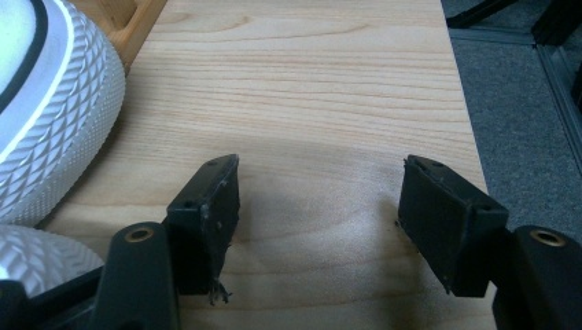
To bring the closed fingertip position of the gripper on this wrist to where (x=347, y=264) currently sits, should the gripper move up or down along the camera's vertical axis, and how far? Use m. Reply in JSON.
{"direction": "down", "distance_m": 0.027}

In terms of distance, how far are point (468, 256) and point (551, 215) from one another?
3.008 ft

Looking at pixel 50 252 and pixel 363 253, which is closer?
pixel 50 252

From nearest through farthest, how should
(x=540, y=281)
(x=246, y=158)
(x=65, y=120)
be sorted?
(x=540, y=281) → (x=65, y=120) → (x=246, y=158)

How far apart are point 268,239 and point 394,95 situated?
0.086 metres

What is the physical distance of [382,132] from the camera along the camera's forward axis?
0.413 ft

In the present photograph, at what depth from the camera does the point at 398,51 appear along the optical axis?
150 millimetres

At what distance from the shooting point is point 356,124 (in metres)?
0.128

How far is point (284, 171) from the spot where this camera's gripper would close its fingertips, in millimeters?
13

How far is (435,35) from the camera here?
0.157 m

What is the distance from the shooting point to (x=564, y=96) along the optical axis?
0.924 meters

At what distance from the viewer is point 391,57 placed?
14.8 cm

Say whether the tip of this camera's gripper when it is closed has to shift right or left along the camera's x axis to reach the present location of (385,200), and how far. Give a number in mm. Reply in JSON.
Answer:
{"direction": "right", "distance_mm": 26}

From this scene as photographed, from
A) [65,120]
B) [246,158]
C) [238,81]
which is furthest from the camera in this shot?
[238,81]

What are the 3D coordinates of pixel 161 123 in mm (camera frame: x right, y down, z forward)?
(-56, -18, 129)

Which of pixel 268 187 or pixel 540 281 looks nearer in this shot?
pixel 540 281

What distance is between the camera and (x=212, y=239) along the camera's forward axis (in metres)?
0.070

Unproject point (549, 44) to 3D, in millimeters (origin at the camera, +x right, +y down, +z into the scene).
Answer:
(903, -418, 1034)

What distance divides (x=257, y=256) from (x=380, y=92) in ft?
0.296

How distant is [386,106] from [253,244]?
0.082 metres

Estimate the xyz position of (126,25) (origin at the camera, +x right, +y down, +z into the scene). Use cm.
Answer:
(-8.1, -6.9, 14.6)

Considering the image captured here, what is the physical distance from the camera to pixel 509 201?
29.91 inches

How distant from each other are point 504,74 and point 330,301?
1.165 meters

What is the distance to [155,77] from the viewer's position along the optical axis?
0.142 metres

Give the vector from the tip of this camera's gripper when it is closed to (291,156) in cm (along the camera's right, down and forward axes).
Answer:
(-0.8, -1.0, 0.8)

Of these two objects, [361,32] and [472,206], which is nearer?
[472,206]

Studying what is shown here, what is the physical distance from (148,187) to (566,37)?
1.396 m
